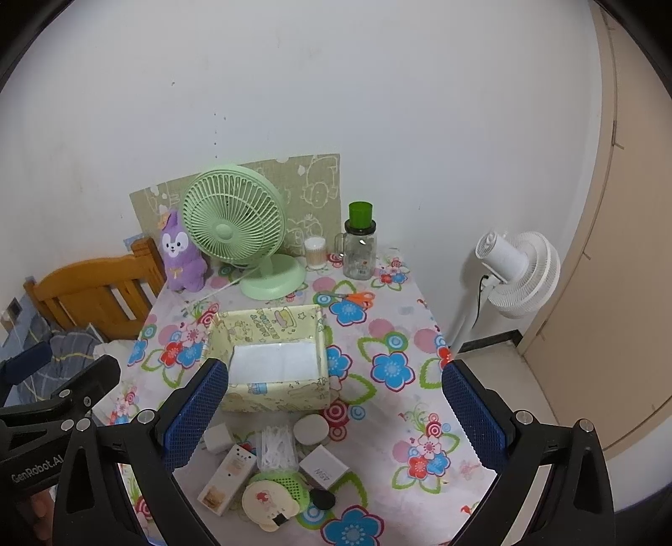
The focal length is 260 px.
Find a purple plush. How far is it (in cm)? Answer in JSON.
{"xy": [185, 264], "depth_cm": 60.4}
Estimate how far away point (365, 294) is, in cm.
61.3
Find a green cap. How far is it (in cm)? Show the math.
Location: (360, 209)
Endpoints: (360, 201), (360, 229)
Size in the image = 229 - 201 = 28 px
True size ~ 6.4 cm
Distance from the camera = focal length * true size / size in the image = 260 * 6.4 / 28 = 59.4 cm
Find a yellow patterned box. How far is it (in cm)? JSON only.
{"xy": [271, 349], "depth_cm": 48.8}
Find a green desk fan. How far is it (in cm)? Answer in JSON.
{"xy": [234, 219], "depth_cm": 42.3}
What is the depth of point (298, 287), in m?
0.641
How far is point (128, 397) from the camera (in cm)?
38.9
